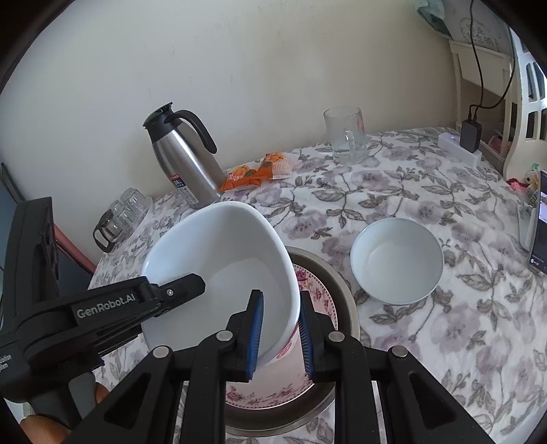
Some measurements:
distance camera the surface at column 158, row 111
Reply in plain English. The camera sees the surface at column 158, row 111 at a depth of 33.8 cm.
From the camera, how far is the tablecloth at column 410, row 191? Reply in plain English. In camera coordinates, the tablecloth at column 410, row 191 has a depth of 31.2 cm.
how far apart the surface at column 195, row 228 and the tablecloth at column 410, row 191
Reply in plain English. In the real scene, the surface at column 195, row 228 and the tablecloth at column 410, row 191 are separated by 34.9 cm, point to point.
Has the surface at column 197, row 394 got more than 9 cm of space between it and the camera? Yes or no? No
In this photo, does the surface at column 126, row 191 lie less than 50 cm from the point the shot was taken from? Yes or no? No
